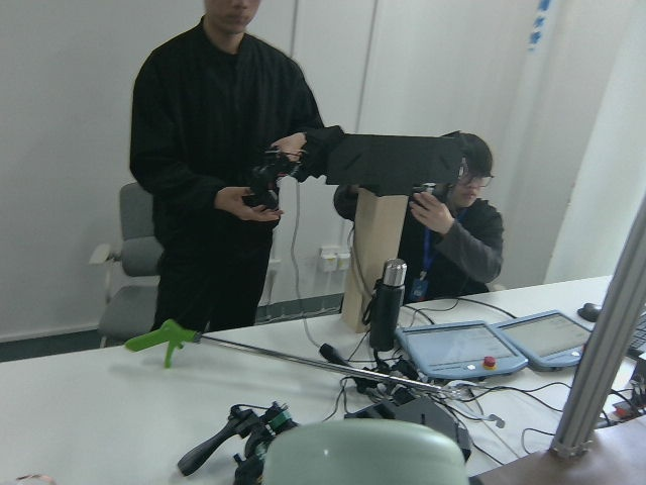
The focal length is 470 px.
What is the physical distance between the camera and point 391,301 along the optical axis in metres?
1.216

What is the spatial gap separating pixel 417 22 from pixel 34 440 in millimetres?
2465

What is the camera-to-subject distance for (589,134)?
7.933ft

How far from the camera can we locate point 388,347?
1257mm

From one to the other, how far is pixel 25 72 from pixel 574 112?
102.57 inches

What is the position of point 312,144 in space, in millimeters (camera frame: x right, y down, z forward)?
(-27, -243, 1139)

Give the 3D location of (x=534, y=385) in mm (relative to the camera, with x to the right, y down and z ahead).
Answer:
(529, 351, 1176)

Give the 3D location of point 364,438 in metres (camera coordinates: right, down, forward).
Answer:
(0.012, 0.055, 0.134)

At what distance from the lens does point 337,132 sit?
113.2 cm

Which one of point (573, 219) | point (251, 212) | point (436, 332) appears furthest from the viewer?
point (573, 219)

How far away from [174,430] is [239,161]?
753mm

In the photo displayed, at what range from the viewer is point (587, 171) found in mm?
2499

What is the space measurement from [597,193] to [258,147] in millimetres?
2104

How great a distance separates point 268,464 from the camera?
140 millimetres

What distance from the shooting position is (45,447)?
2.785ft

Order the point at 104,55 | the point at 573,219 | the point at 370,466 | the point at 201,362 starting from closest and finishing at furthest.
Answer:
the point at 370,466 → the point at 201,362 → the point at 104,55 → the point at 573,219

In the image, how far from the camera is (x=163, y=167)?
126.5 centimetres

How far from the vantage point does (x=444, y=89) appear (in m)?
2.695

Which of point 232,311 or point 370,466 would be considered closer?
point 370,466

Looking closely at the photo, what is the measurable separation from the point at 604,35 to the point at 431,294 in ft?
5.631

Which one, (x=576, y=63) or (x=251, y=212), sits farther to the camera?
(x=576, y=63)

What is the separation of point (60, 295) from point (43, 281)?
10.2 cm

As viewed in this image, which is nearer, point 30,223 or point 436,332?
point 436,332
